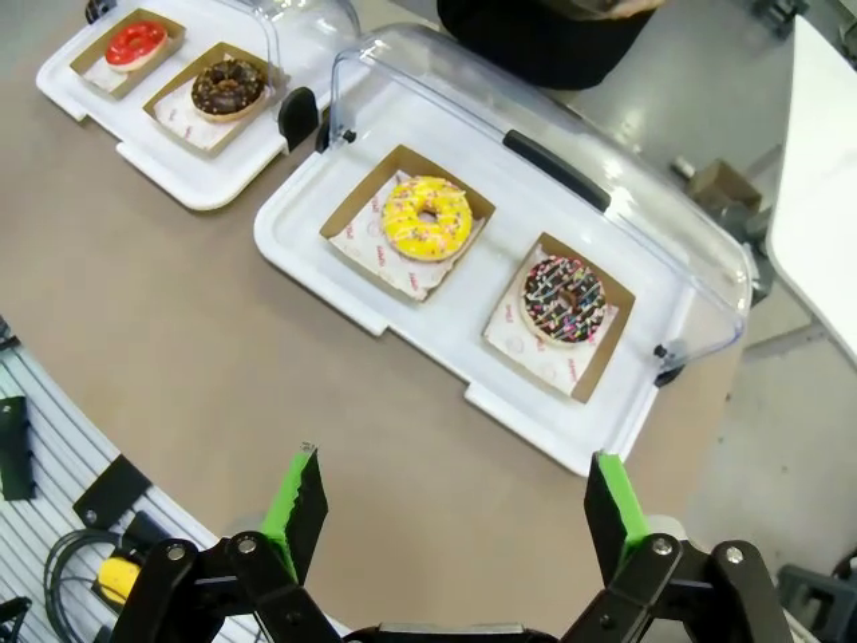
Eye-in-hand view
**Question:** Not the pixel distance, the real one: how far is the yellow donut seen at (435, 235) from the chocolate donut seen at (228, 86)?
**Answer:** ~0.323 m

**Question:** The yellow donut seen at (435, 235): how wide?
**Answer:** ~0.094 m

